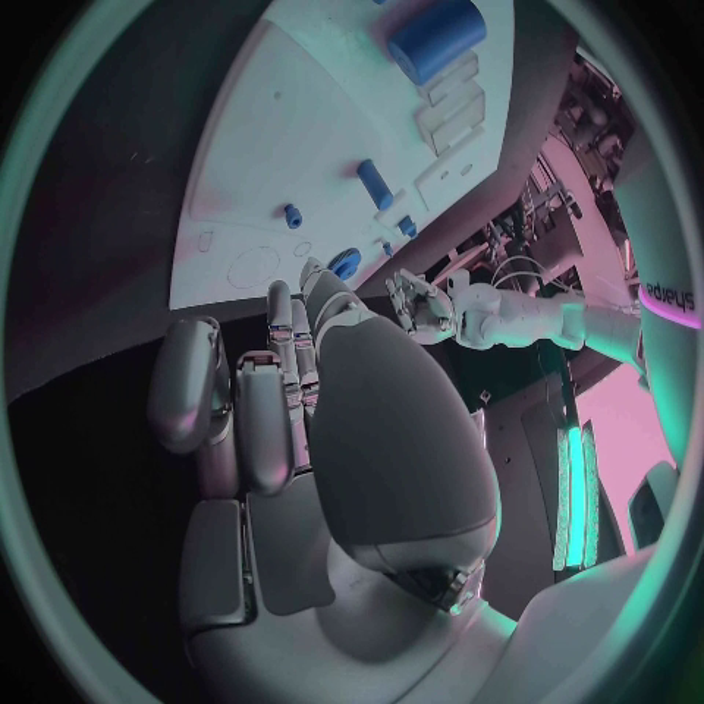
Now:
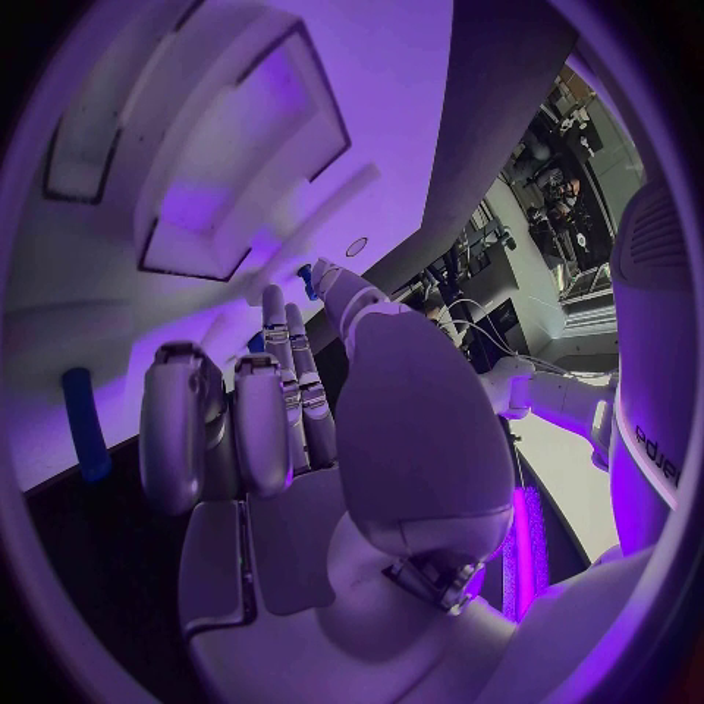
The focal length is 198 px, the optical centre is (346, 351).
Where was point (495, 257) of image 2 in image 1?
[559, 221]
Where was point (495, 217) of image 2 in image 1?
[557, 180]
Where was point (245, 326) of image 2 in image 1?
[406, 203]
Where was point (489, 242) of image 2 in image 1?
[553, 206]
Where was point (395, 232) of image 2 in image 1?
[483, 167]
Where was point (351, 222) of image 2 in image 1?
[469, 151]
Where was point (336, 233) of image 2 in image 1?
[462, 156]
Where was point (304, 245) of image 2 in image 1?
[451, 157]
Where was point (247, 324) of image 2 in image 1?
[407, 202]
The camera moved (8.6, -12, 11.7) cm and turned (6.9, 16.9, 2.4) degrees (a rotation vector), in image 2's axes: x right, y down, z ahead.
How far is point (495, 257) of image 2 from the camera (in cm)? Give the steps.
Same point in image 1: (559, 221)
Lens distortion: too large to triangulate
Depth by eye ≈ 113.8 cm
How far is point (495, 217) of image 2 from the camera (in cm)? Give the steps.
Same point in image 1: (557, 180)
Lens distortion: too large to triangulate
Depth by eye ≈ 98.3 cm
